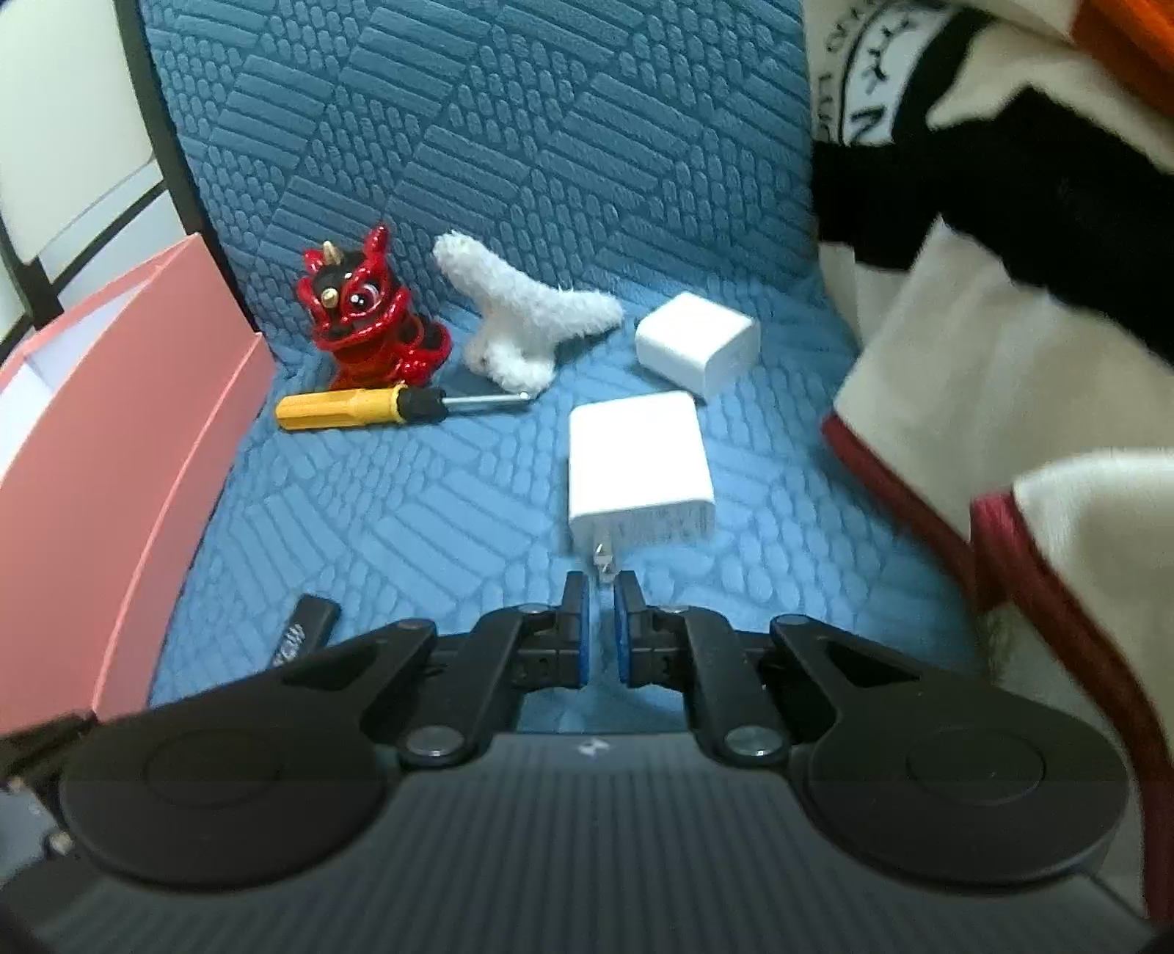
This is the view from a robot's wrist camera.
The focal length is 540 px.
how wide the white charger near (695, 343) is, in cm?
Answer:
5.4
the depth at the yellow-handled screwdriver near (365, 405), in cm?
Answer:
26.2
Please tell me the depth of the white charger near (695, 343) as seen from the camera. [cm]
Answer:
23.2
